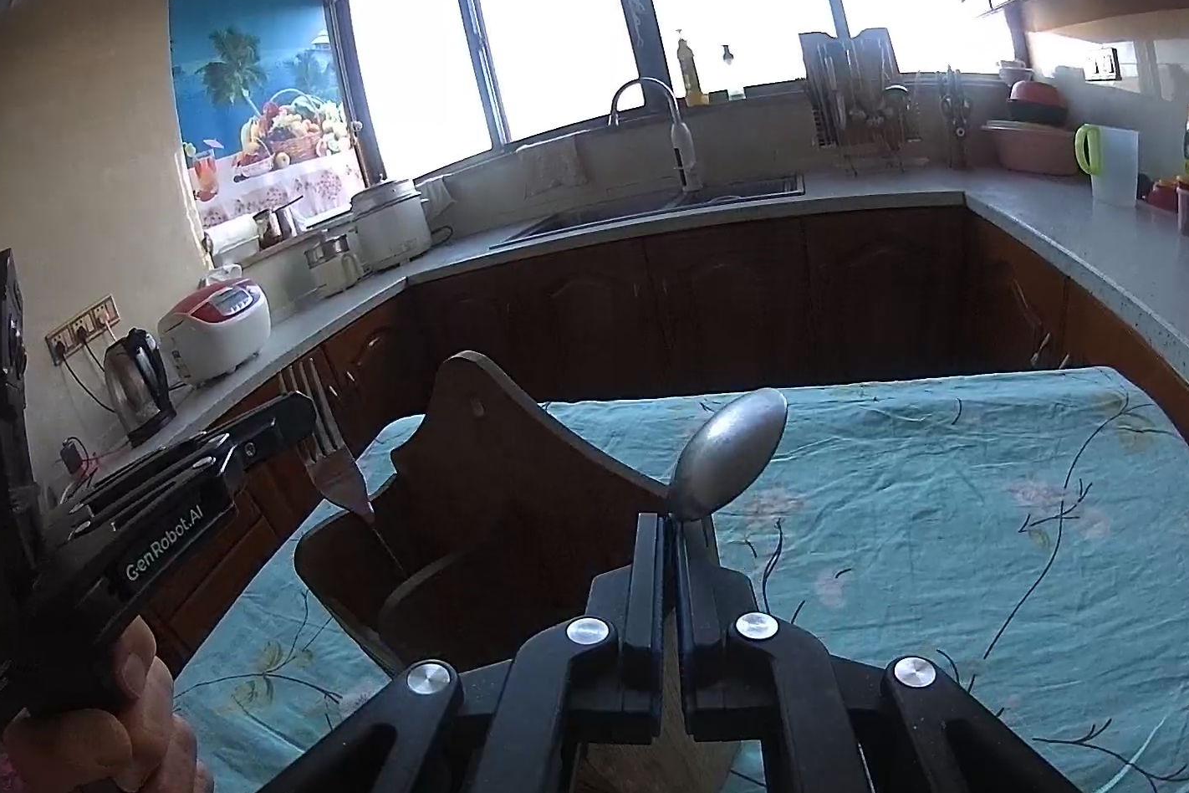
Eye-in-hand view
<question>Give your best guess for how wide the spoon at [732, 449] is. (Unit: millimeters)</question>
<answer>The spoon at [732, 449] is roughly 18 mm across.</answer>
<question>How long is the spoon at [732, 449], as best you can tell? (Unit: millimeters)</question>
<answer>The span of the spoon at [732, 449] along its longest direction is 40 mm.</answer>
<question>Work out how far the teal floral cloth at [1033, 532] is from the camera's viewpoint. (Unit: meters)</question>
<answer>In camera coordinates, the teal floral cloth at [1033, 532] has a depth of 0.239 m.</answer>
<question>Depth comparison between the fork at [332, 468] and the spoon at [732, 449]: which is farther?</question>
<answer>Of the fork at [332, 468] and the spoon at [732, 449], the one farther from the camera is the fork.</answer>
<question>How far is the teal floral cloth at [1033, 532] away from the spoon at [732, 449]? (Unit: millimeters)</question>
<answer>The actual distance between the teal floral cloth at [1033, 532] and the spoon at [732, 449] is close to 248 mm.</answer>
